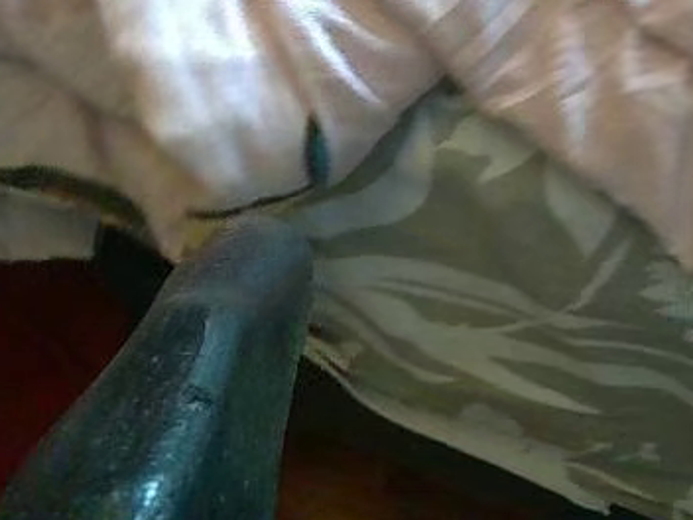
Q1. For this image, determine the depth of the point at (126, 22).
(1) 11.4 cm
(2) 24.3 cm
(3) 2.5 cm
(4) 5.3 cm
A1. 2

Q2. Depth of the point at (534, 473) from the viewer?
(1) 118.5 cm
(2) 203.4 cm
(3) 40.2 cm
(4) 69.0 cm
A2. 3

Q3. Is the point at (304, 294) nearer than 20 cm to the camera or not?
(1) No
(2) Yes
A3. 2

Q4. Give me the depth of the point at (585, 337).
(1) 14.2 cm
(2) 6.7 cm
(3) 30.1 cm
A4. 3

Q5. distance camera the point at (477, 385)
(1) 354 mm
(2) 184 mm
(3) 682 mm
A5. 1

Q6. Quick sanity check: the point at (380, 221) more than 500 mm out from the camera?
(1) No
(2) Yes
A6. 1

